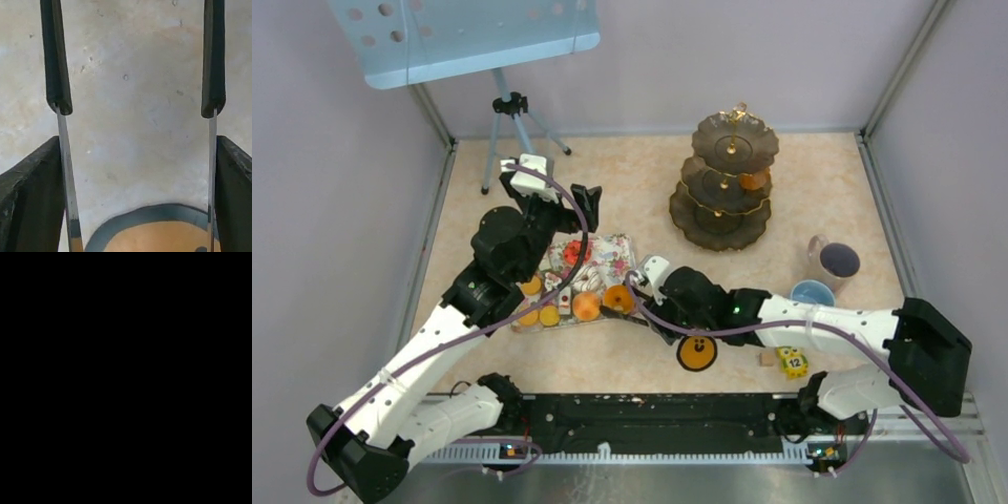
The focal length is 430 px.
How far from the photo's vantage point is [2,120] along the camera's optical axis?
0.231 metres

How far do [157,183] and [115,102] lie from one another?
0.048 meters

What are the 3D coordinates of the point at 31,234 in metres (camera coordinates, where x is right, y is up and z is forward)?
(-0.022, -0.025, 0.103)

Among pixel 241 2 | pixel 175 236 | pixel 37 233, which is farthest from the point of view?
pixel 175 236

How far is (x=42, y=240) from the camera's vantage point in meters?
0.114

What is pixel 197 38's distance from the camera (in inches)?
8.52

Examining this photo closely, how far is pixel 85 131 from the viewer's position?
0.229m

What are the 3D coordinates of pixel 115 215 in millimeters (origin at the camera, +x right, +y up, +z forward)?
(-5, -47, 236)

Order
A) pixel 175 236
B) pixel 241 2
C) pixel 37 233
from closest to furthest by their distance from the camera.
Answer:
pixel 37 233 < pixel 241 2 < pixel 175 236

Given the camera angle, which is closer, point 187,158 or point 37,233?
point 37,233

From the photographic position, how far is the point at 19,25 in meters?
0.222

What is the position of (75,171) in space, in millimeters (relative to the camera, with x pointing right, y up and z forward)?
(-26, -23, 233)

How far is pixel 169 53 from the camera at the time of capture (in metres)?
0.219

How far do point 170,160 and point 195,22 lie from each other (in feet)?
0.238

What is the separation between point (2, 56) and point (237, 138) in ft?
0.423

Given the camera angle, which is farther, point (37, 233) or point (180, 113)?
point (180, 113)

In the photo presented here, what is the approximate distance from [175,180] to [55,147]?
0.111 metres

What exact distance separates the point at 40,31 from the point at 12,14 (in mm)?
17

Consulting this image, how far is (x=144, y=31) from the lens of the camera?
21.8 cm

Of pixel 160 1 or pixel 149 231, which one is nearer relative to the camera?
pixel 160 1

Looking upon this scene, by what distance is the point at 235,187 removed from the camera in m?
0.112

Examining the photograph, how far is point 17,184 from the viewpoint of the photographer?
10.0cm

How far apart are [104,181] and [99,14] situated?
8.7 centimetres
